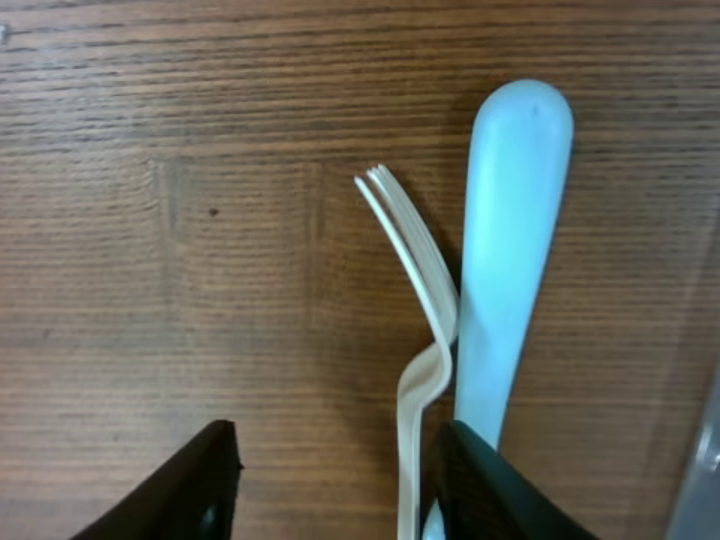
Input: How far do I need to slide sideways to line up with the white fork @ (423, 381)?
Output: Right by 2.2 cm
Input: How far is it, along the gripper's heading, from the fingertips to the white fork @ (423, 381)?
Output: 3.1 cm
